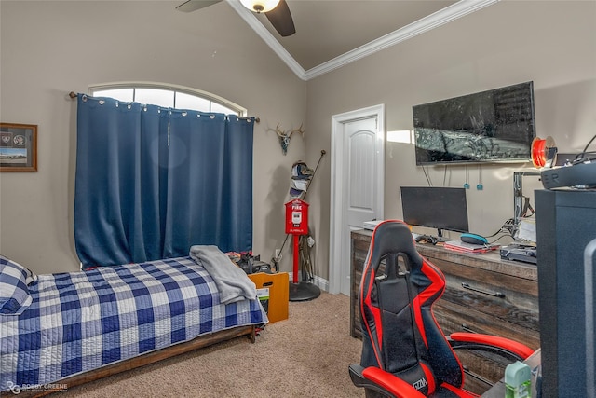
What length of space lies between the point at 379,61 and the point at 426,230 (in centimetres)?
178

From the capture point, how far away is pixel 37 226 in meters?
2.73

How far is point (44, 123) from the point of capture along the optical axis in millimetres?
2709

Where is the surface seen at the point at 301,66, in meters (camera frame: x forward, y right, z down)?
(4.10, 0.04, -1.70)

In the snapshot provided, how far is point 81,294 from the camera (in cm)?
218

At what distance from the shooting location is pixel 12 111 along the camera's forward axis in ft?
8.52

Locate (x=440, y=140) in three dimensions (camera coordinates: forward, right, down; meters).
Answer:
(2.62, 1.17, -0.48)

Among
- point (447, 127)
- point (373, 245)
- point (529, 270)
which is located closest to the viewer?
point (373, 245)

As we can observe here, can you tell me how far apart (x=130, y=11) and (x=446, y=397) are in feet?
12.7

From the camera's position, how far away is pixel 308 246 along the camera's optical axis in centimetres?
407

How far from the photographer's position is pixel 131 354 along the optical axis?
209 centimetres

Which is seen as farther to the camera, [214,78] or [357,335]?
[214,78]

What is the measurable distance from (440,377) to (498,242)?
4.31 ft

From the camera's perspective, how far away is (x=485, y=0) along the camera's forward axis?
238 centimetres

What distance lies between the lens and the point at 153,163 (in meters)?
3.09

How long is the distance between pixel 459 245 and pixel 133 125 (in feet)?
9.63

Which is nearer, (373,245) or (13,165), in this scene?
(373,245)

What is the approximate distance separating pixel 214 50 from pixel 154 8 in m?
0.67

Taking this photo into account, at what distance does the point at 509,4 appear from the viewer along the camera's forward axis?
2.28 m

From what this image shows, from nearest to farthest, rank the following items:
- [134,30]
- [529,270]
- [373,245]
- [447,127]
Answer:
[373,245] → [529,270] → [447,127] → [134,30]

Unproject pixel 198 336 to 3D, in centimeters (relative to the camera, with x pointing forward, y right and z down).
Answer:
(239, -74, 103)

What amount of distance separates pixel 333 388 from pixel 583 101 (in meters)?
2.39

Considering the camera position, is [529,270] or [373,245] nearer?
[373,245]
